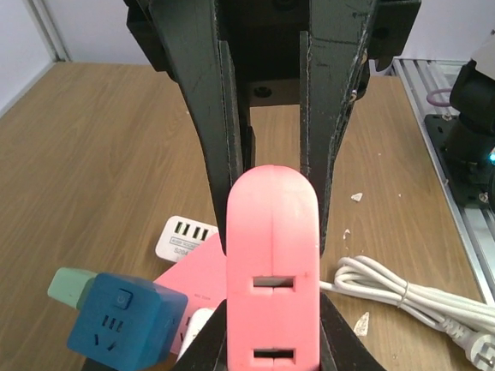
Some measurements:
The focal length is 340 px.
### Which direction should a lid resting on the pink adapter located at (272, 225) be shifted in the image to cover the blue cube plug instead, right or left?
left

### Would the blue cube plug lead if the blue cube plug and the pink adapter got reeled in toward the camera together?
no

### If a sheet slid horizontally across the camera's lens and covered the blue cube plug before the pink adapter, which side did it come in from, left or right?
left

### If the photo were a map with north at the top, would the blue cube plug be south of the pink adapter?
yes

